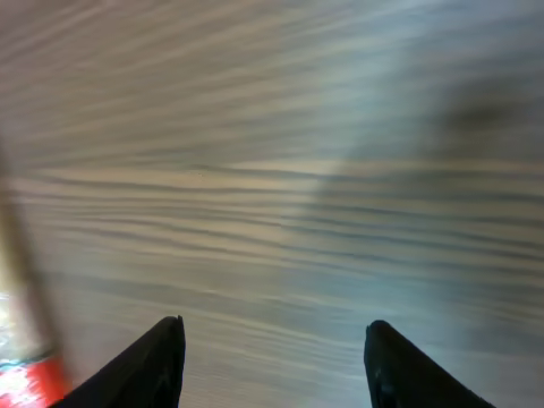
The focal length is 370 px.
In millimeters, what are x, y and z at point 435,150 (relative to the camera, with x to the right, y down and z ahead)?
(63, -21, 139)

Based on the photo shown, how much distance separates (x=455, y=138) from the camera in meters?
0.135

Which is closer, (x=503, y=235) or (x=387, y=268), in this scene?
(x=503, y=235)

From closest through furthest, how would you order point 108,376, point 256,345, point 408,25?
point 108,376
point 408,25
point 256,345

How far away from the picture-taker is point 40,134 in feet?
0.730

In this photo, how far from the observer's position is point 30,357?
10.55 inches

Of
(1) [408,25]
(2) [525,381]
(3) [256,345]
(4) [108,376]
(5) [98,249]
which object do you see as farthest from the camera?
(5) [98,249]

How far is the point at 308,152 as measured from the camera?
0.523 ft

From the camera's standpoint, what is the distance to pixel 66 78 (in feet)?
0.660

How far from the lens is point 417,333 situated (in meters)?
0.165

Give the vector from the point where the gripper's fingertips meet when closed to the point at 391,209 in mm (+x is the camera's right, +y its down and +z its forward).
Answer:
(49, -32, 58)

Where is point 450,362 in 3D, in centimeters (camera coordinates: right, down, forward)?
(8.0, 7.1, 16.3)

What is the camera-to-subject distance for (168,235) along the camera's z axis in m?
0.207

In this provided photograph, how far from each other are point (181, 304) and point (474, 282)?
0.156 meters

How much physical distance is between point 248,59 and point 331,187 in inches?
2.58

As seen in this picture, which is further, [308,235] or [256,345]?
[256,345]

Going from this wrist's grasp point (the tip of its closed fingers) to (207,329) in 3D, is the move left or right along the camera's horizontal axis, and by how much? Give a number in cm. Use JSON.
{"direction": "left", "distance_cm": 3.9}

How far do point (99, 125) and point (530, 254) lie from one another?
0.698 ft

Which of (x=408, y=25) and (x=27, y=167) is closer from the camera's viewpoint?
(x=408, y=25)

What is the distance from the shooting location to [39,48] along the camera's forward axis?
20.2 cm

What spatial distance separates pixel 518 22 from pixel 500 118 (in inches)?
1.22

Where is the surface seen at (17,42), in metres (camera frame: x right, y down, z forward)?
(-0.143, -0.091, 0.207)

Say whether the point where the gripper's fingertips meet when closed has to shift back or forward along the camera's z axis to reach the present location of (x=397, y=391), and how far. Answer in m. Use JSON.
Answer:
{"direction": "back", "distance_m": 0.023}

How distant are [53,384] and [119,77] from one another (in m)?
0.241

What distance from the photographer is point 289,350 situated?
19.8 centimetres

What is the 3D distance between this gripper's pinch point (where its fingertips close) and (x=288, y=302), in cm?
9.5

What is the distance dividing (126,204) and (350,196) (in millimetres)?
130
